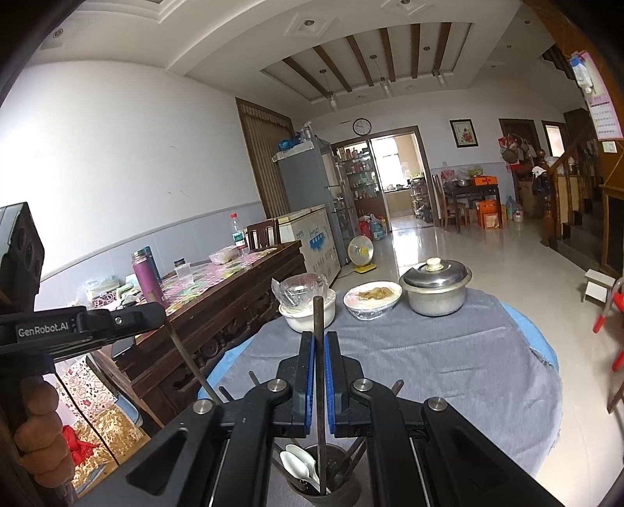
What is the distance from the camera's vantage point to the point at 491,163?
3.359 metres

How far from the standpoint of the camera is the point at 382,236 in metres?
4.387

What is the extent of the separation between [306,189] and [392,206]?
261.4 cm

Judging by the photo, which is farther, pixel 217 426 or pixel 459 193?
pixel 459 193

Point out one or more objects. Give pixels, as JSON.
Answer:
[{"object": "chopstick", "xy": [187, 358]}]

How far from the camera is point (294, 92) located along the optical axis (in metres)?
2.902

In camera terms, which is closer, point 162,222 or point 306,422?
point 306,422

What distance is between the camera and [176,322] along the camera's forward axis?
546 millimetres

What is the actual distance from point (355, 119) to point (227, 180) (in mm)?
3293

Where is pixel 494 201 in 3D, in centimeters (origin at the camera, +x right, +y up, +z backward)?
(305.7, 125.8, -312.9)

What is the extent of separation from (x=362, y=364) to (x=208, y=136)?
96.73 inches

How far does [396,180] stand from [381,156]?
1.963 feet

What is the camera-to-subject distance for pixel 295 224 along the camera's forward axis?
6.690 ft

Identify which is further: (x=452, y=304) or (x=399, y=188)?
(x=399, y=188)

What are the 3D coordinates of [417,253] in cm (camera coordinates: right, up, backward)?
(138.2, 29.8, -305.4)

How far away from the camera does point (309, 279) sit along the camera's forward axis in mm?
717

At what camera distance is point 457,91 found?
3.018 meters

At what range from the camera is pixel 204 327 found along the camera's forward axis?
634 millimetres
